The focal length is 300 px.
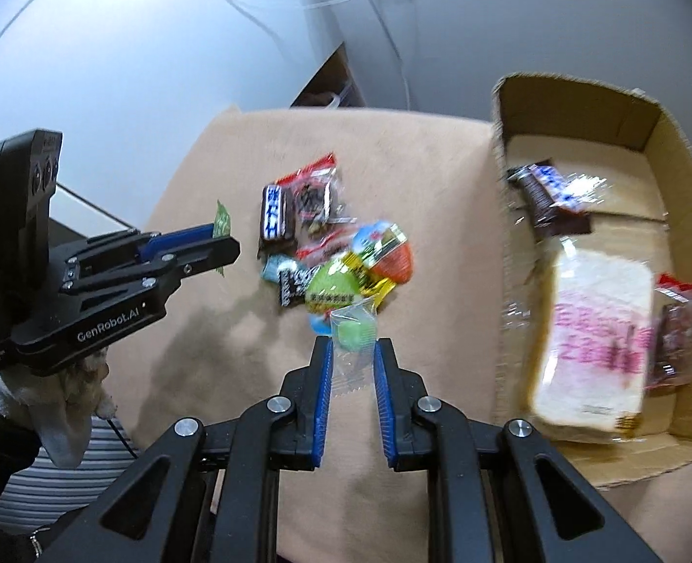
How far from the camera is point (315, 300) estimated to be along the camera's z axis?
0.665 ft

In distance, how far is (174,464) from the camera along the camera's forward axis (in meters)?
0.05

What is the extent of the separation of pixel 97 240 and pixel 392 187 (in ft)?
0.76

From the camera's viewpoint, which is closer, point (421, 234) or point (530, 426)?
point (530, 426)

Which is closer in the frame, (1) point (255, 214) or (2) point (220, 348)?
(2) point (220, 348)

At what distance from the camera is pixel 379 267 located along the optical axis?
0.20 meters

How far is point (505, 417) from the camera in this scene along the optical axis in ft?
0.51

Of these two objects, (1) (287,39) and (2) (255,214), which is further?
(1) (287,39)

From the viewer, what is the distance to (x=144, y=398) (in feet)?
0.88

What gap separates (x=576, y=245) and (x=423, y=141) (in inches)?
6.26

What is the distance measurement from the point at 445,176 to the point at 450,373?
0.493ft

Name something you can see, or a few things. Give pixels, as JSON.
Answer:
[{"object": "cardboard box", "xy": [680, 167]}, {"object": "clear-wrapped green candy", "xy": [355, 333]}]

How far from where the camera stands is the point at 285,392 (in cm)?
8.8

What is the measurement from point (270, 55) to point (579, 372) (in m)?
0.62

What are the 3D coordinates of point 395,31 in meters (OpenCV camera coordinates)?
(0.107, -0.547, 0.483)

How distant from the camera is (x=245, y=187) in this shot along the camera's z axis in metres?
0.30

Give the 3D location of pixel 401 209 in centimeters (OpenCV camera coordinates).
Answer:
(4.3, -5.5, 22.6)

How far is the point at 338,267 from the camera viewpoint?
0.682 ft
